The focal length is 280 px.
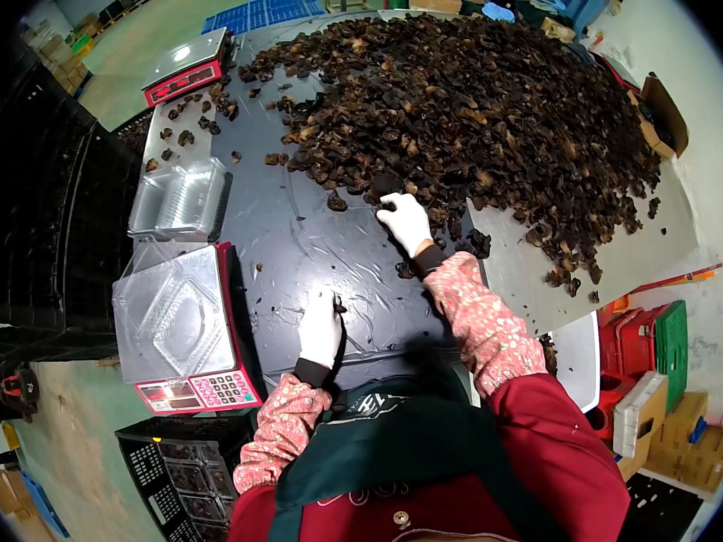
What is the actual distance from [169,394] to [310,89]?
804mm

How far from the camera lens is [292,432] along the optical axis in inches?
13.63

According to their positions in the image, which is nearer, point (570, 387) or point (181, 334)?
point (181, 334)

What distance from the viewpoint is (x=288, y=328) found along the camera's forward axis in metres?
0.514

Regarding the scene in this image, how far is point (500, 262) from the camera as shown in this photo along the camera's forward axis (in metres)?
0.546

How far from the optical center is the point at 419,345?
0.510 m

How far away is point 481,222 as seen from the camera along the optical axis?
56.5cm

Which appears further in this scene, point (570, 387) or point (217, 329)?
point (570, 387)

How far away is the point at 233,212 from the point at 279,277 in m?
0.192

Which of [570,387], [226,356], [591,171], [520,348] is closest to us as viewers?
[520,348]

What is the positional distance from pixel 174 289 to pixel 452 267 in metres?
0.467

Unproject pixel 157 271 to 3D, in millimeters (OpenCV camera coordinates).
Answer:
(-384, -3, 419)

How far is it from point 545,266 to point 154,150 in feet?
3.561

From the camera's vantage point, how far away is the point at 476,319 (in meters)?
0.362

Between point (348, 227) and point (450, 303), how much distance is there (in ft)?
0.858

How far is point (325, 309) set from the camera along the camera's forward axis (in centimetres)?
45.3

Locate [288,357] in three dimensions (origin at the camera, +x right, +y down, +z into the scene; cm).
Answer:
(-14.2, 16.7, 50.7)

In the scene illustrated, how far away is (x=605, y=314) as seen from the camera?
3.945ft

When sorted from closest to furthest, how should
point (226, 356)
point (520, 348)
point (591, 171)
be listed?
point (520, 348), point (226, 356), point (591, 171)

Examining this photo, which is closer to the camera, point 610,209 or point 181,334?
point 181,334

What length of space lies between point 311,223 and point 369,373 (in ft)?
1.044

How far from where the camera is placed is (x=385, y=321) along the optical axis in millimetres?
518

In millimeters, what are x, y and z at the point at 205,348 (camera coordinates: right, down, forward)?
(-262, 127, 399)
